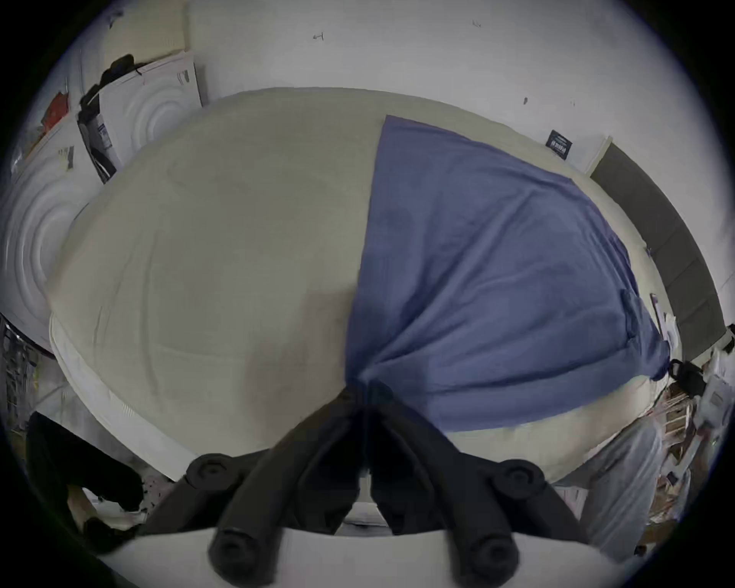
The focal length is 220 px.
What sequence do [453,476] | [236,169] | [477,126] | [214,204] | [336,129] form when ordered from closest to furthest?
[453,476]
[214,204]
[236,169]
[336,129]
[477,126]

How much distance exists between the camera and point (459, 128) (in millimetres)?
414

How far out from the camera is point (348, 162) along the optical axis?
245mm

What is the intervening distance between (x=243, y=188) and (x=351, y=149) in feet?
0.516

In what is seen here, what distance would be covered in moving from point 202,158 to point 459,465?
460 millimetres

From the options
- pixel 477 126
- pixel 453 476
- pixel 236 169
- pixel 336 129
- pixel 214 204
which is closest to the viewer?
pixel 453 476

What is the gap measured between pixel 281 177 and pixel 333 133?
15.7 cm

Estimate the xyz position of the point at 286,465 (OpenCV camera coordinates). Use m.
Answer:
(-0.024, 0.051, 0.049)

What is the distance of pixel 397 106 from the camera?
46.1cm

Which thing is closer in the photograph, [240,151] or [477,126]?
[240,151]

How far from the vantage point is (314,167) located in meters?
0.232

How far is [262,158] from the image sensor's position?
0.241 m

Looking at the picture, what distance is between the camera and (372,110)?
0.396m

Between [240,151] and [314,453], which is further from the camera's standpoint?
[240,151]

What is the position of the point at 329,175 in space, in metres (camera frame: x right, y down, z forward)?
(-0.045, -0.140, 0.227)

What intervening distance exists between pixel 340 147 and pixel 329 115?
19.1 cm

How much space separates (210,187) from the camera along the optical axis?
8.15 inches

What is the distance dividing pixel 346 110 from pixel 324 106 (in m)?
0.073

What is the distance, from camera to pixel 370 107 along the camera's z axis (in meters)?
0.416

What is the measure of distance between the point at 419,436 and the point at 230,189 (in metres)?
0.289

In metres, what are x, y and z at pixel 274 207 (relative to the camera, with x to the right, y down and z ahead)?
(-0.095, -0.089, 0.196)

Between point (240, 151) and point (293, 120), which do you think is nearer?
point (240, 151)

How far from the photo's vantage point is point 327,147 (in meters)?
0.262
